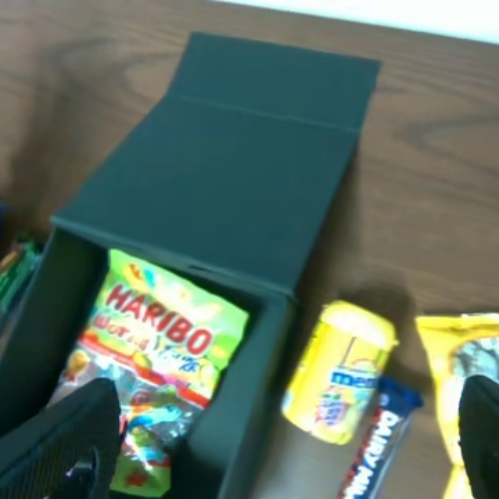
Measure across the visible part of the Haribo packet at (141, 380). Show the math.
True span ≈ 12.4 cm
Endpoints: (75, 348), (201, 410)
Span in the image = √((201 - 75)² + (410 - 348)²) = 140 px
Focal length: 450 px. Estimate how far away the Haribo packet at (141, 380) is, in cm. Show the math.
Distance from the camera = focal length · true span / span in the image = 450 · 12.4 / 140 = 39.9 cm
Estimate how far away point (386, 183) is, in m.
0.395
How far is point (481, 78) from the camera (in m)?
0.404
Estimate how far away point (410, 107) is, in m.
0.409
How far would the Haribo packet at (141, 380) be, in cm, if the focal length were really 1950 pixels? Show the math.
Distance from the camera = focal length · true span / span in the image = 1950 · 12.4 / 140 = 172.7 cm
